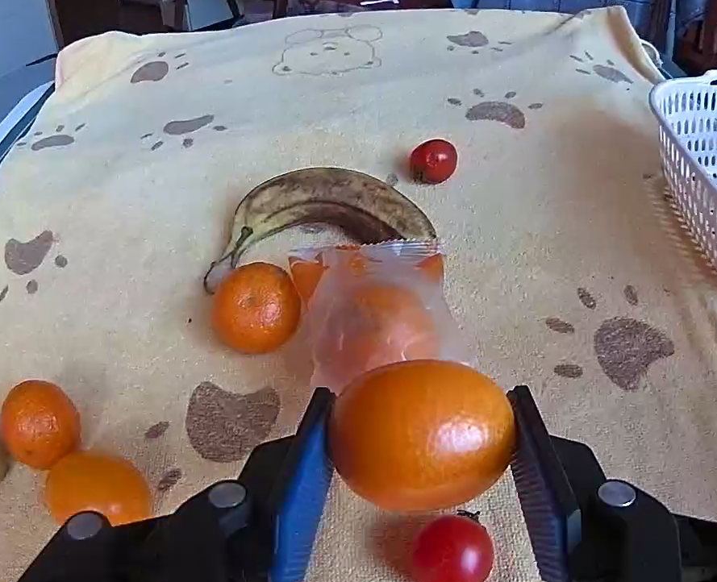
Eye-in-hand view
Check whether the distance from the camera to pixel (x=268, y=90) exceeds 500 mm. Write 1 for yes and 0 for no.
0
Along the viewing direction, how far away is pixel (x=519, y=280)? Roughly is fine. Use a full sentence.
Along the camera's viewing axis, pixel (x=519, y=280) is 247 mm out.
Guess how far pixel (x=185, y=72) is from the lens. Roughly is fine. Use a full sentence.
The image puts pixel (x=185, y=72) at a depth of 430 mm.
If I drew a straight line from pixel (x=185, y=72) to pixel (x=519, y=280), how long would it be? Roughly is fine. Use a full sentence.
The direct distance between pixel (x=185, y=72) and pixel (x=519, y=280) works out to 376 mm.
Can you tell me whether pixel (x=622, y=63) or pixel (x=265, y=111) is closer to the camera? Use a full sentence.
Of pixel (x=622, y=63) and pixel (x=265, y=111), the lower depth value goes to pixel (x=265, y=111).
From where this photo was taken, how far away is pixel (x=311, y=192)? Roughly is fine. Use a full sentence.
In camera coordinates, pixel (x=311, y=192) has a depth of 267 mm.
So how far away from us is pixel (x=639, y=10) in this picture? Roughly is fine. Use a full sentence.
Pixel (x=639, y=10) appears at a camera distance of 835 mm.
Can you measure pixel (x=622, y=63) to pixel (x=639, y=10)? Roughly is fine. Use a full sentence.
The actual distance between pixel (x=622, y=63) and pixel (x=639, y=10) is close to 650 mm.
